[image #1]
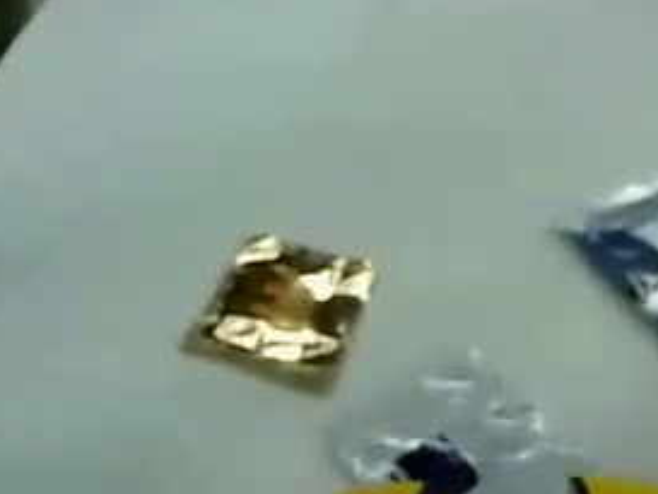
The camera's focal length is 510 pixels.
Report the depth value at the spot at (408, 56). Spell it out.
thirty-eight centimetres

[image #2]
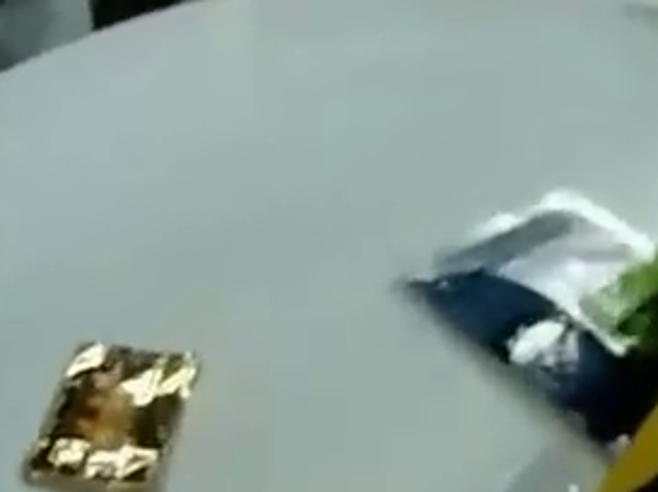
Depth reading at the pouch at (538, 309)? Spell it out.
eighteen centimetres

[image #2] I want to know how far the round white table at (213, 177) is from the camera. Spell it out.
thirty centimetres

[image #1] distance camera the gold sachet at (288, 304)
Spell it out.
twenty-one centimetres

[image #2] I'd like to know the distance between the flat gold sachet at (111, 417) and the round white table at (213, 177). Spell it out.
seventeen centimetres

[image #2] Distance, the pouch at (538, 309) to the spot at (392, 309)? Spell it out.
six centimetres

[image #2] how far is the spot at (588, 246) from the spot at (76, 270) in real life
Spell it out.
twenty-six centimetres

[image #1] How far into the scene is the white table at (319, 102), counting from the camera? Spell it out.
thirty-three centimetres

